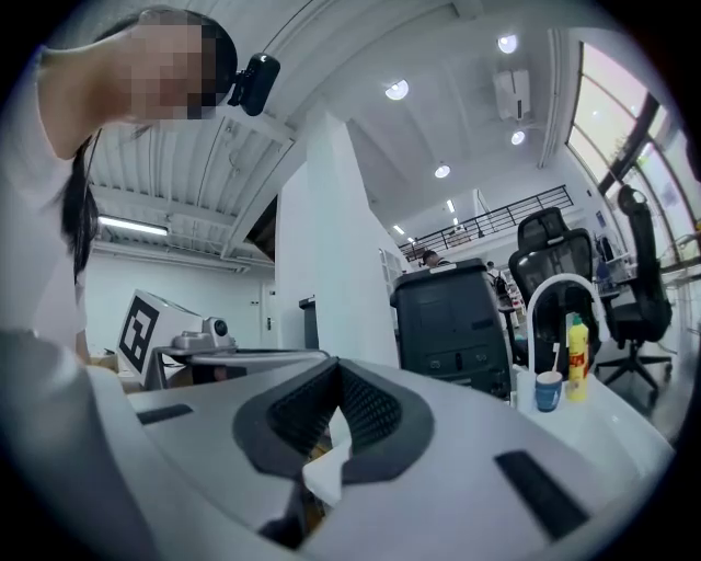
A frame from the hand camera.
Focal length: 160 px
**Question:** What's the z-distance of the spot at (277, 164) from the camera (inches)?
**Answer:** It's 52.4 in away.

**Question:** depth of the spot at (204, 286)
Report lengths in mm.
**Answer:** Somewhere near 2924 mm.

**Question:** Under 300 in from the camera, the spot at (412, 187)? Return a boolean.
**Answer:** True

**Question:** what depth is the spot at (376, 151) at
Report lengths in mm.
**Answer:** Looks like 3704 mm.

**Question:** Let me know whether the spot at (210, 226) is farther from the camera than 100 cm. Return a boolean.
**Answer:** True

